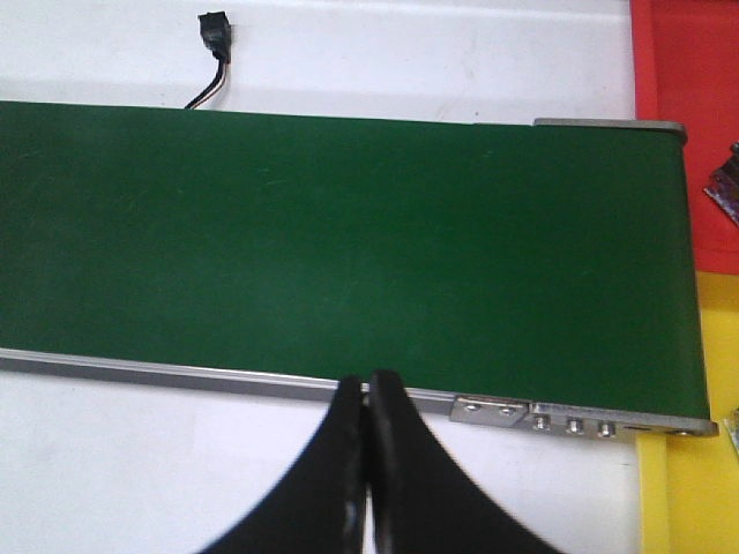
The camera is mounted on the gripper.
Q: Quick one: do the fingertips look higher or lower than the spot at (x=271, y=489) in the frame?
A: higher
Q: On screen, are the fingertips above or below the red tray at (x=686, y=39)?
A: below
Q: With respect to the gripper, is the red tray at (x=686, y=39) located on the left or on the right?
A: right
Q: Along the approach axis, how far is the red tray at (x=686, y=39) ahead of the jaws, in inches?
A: 13.5
